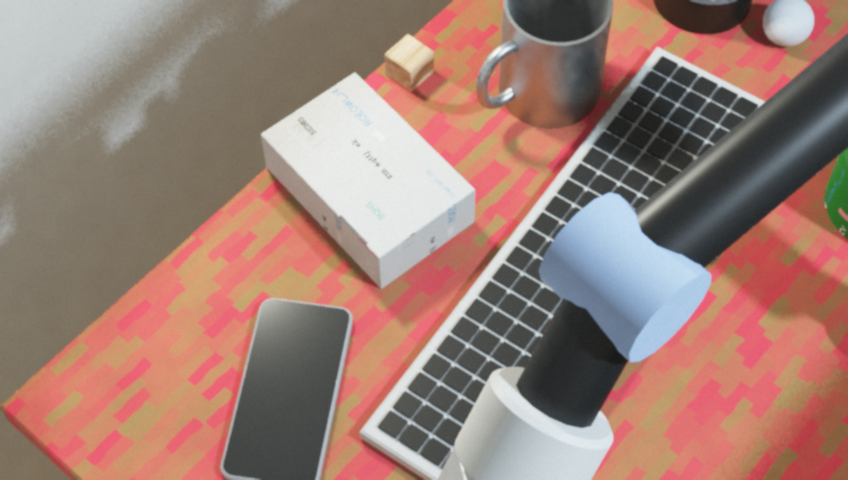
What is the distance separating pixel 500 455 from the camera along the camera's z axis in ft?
2.202

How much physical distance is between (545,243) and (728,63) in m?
0.252

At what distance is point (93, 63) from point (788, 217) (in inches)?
28.68

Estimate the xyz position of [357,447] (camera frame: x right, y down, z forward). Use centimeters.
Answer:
(-4.9, 15.3, 108.1)

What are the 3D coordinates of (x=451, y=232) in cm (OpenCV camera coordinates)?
(2.2, -0.6, 116.6)

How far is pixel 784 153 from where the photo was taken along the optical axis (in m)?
0.656

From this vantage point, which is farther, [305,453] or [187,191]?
[187,191]

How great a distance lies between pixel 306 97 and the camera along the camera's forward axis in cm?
190.2

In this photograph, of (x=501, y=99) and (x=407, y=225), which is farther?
(x=501, y=99)

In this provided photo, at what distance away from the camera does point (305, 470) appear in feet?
3.490

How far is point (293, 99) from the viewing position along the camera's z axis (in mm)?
1878

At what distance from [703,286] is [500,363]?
17.66 inches

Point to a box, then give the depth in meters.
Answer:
[369,179], 1.146 meters

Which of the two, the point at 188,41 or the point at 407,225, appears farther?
the point at 188,41

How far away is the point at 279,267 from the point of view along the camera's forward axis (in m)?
1.162

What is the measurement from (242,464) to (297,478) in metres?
0.042

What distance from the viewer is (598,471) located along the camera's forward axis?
3.511ft

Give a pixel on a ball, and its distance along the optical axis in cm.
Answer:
(788,22), 123.9 cm

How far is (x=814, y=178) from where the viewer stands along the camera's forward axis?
3.940 ft
